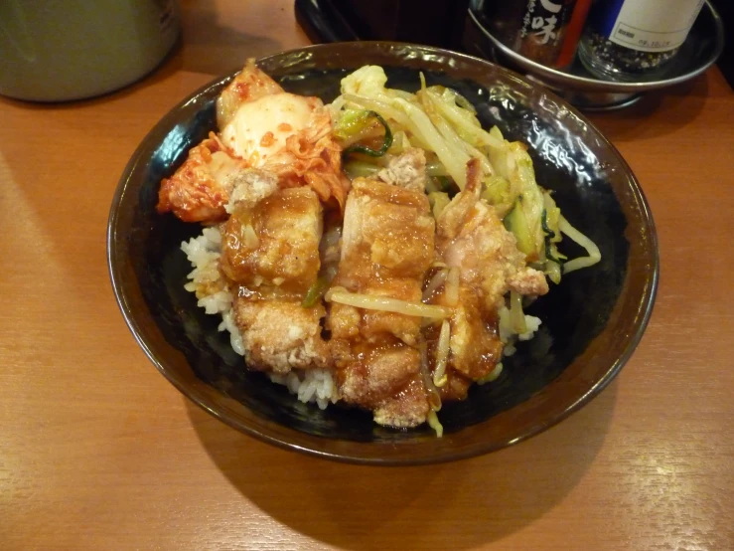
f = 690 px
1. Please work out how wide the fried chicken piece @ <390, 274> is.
33mm.
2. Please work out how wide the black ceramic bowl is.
214mm.
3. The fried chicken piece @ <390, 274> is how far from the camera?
260mm.
